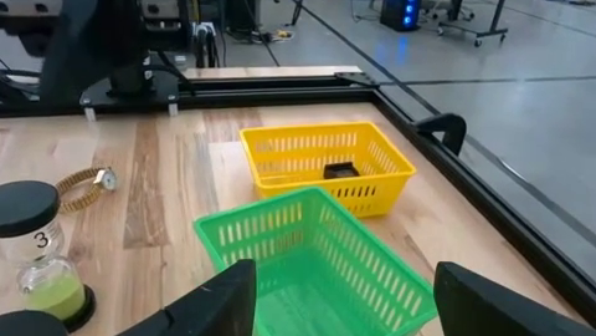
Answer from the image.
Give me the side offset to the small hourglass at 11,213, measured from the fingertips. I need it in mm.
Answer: Something like 178 millimetres to the left.
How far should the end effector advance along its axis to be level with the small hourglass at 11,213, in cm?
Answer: Approximately 11.5 centimetres.
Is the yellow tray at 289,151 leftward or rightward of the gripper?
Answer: left
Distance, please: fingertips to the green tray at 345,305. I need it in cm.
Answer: roughly 21.7 centimetres
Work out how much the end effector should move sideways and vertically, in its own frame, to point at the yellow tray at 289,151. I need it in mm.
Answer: Move 31 millimetres to the left and 43 millimetres down.
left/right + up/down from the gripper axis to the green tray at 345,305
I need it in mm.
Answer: In the tool frame, pointing the fingers straight at the green tray at 345,305 calls for a shift of 19 millimetres to the right and 127 millimetres down.
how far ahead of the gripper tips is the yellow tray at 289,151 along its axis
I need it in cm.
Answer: Roughly 34.4 centimetres.
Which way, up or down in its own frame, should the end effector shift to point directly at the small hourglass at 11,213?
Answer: You'd move down.
